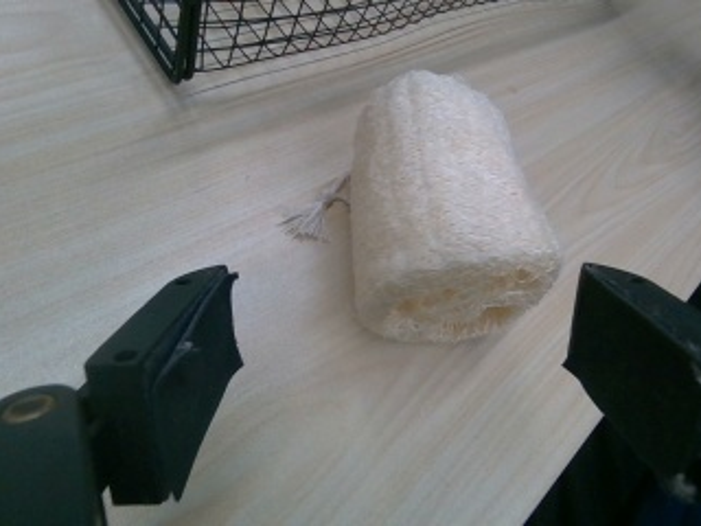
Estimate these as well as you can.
[INFO] the pale sponge span: 9.2 cm
[INFO] the pale sponge width: 5.8 cm
[INFO] depth at the pale sponge: 13.0 cm
